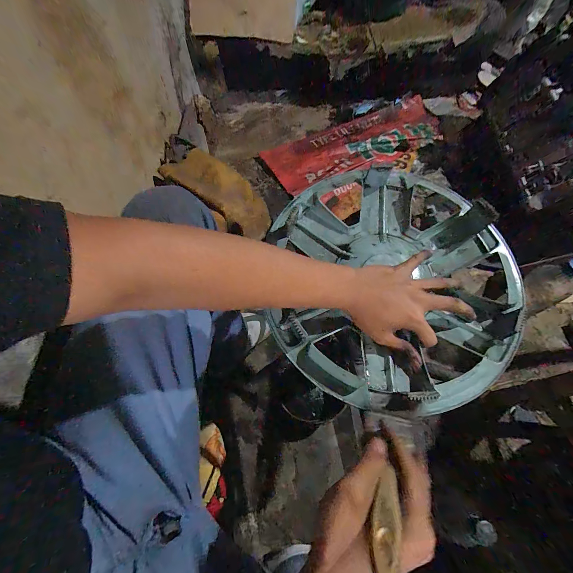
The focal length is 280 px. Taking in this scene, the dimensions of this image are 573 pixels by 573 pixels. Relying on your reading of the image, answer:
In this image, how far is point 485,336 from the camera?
368 millimetres

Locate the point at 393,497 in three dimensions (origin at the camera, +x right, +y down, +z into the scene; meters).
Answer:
(0.086, 0.169, 0.224)

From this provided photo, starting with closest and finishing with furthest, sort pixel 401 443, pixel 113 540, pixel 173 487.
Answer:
pixel 401 443 → pixel 113 540 → pixel 173 487

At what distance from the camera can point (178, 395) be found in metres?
0.38

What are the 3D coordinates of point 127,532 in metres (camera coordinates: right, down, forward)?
(-0.174, 0.270, 0.305)

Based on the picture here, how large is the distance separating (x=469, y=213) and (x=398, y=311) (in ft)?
0.67

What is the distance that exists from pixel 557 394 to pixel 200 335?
0.82m

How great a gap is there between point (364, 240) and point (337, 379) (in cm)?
21.0

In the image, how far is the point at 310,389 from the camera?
745mm

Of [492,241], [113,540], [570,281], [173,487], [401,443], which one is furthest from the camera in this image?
[570,281]

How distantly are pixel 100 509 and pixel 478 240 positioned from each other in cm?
59.3

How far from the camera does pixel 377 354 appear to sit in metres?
0.37

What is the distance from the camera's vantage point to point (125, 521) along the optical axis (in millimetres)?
310

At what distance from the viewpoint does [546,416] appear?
649 millimetres

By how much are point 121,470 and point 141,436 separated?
0.128ft

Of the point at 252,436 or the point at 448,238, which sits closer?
the point at 448,238

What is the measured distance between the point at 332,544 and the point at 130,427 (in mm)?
268

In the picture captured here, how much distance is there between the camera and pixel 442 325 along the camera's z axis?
0.39 m

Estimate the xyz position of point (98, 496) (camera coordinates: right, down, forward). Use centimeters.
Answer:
(-21.2, 23.7, 31.4)

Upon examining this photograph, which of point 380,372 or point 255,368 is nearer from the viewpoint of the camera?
point 380,372

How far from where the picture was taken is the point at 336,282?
329mm

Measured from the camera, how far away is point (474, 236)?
41.3cm
